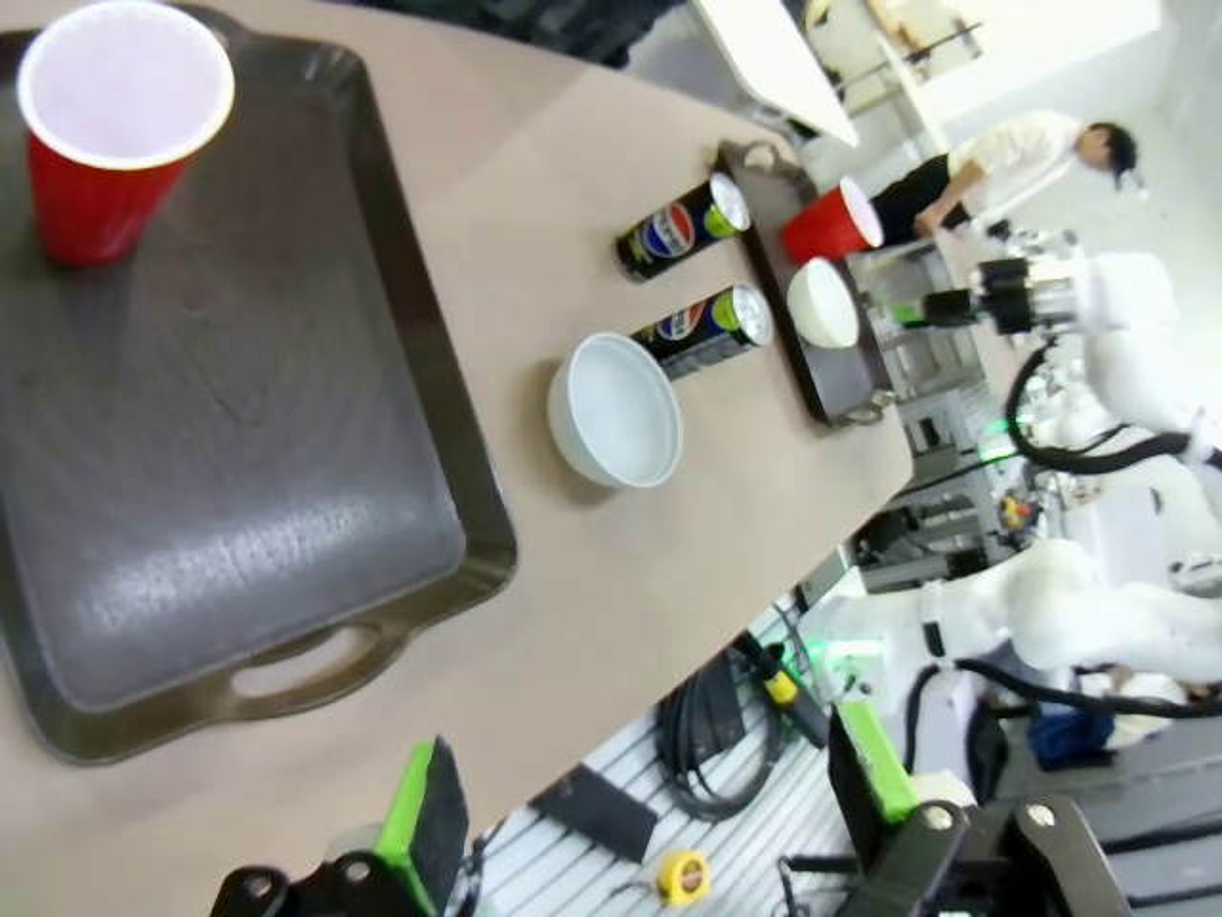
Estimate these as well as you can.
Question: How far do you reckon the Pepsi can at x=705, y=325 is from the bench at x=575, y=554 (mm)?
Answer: Approx. 195mm

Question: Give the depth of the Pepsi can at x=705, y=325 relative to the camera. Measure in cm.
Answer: Approx. 50.6cm

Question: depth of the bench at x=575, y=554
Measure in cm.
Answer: Approx. 49.3cm

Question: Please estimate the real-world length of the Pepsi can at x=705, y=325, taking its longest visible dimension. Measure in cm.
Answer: Approx. 10.0cm

